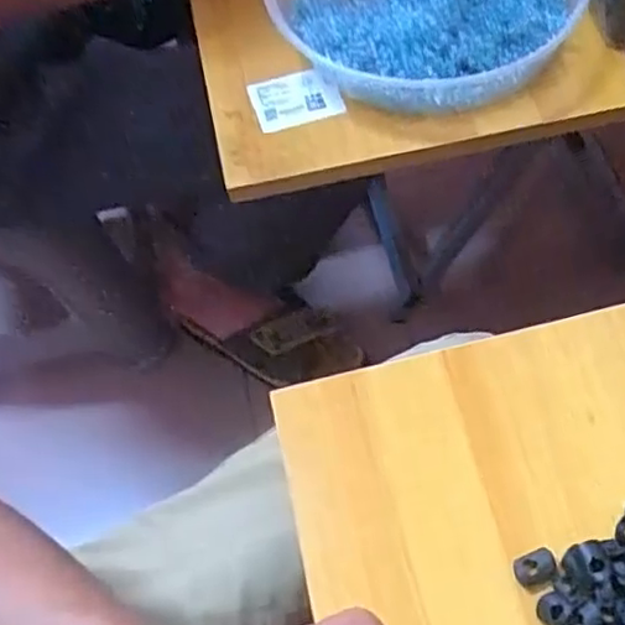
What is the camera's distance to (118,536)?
46.3 cm

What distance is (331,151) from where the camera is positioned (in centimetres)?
52.6

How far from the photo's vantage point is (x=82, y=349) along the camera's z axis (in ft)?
3.38

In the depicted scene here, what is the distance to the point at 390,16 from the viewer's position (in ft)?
1.82

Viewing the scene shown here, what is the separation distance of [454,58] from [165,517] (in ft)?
1.15

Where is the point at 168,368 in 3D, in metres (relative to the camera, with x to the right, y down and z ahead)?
(-0.176, 0.078, 1.054)

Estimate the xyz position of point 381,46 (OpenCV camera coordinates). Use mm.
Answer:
(52, -181, 538)

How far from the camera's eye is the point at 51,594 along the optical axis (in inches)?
13.34

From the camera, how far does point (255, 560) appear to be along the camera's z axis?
1.409 feet

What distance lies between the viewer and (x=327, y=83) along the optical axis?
1.822ft

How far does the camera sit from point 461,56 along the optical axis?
20.52 inches

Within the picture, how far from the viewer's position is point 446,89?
1.654 feet

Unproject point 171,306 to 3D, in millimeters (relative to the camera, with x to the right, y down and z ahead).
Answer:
(-164, -3, 1005)
